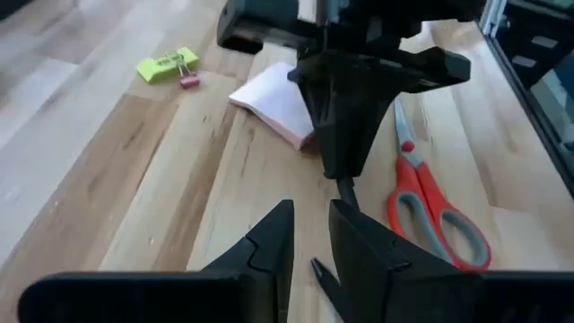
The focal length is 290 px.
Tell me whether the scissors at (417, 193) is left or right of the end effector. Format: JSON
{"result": "right"}
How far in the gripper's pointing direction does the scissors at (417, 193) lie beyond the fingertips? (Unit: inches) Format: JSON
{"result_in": 4.0}
